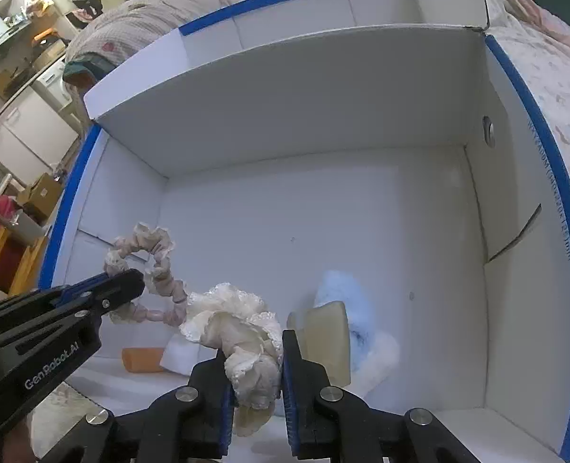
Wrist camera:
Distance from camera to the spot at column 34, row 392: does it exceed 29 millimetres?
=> yes
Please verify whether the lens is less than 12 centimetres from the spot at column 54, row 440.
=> no
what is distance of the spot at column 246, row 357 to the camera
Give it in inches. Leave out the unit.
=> 3.6
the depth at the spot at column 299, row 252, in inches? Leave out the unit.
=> 9.4
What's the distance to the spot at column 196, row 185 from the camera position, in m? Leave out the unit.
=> 0.311
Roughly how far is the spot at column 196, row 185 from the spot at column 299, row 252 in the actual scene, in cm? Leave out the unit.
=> 14.9
